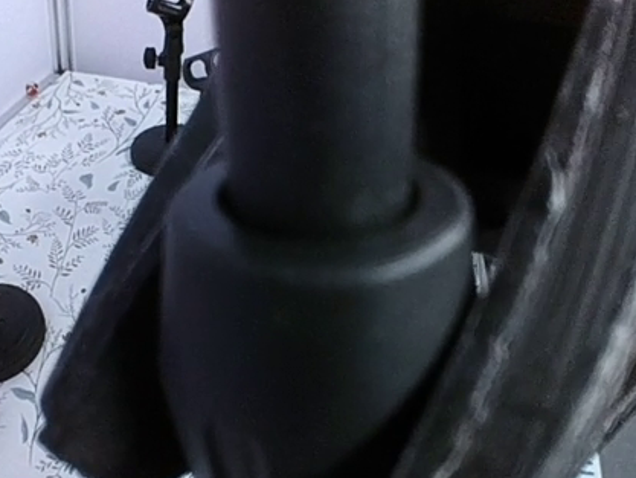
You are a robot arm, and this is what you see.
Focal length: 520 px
Give me the range from the camera to the point at (x=51, y=463). -> ~361 millimeters.
Give me the range from the camera to the point at (x=32, y=217). -> ~556 millimeters.
Give me the range from the camera to the point at (x=128, y=54). -> ~855 millimeters.
Give me the range from the camera to the point at (x=176, y=28). -> ~557 millimeters.
